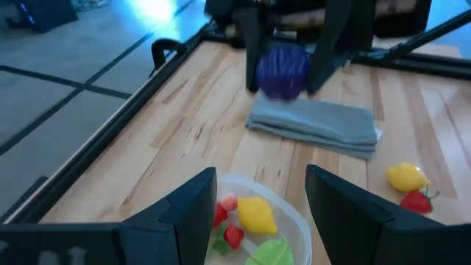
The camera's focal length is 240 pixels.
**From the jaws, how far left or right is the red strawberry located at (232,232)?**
1.7 cm left

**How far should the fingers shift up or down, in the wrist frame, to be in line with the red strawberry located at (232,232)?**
15.7 cm down

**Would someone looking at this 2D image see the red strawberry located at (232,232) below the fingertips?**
yes

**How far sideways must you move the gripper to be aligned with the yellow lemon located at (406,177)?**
24.1 cm right

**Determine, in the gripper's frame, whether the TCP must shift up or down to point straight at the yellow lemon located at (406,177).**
down

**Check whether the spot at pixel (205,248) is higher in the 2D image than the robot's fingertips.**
no

